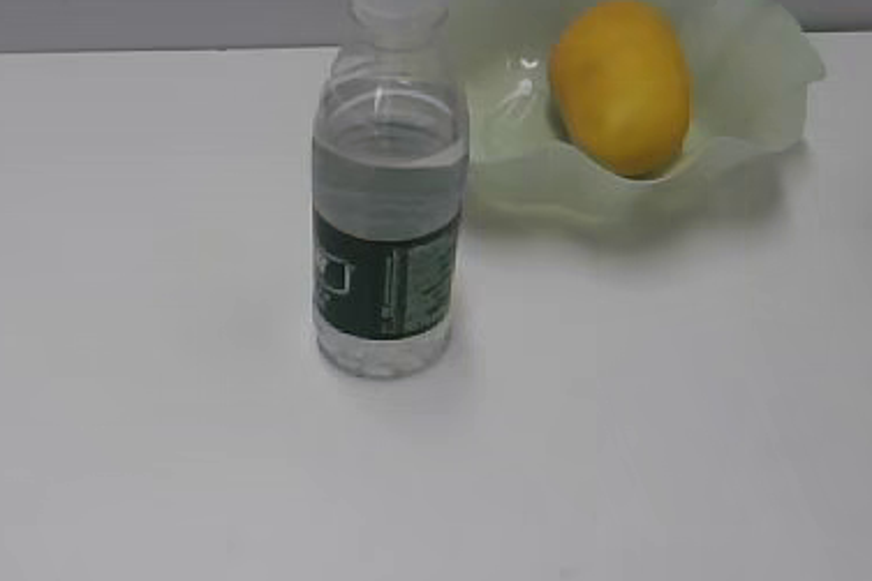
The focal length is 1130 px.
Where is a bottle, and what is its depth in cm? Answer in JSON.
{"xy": [389, 135], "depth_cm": 40.2}
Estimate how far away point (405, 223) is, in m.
0.420
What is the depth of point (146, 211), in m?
0.564
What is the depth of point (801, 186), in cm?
56.6
